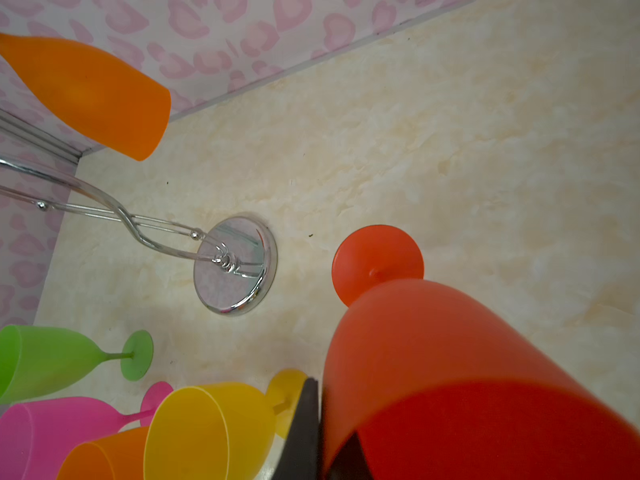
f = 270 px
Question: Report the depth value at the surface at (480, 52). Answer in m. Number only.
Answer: 0.372

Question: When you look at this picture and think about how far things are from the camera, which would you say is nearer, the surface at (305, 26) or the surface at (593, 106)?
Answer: surface at (593, 106)

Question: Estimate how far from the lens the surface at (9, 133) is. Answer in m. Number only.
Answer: 0.647

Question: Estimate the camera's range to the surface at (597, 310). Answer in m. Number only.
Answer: 0.254

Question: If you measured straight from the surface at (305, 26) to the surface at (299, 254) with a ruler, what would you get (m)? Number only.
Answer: 0.369

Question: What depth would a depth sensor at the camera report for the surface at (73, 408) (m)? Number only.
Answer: 0.297

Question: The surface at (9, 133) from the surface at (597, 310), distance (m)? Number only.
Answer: 1.125

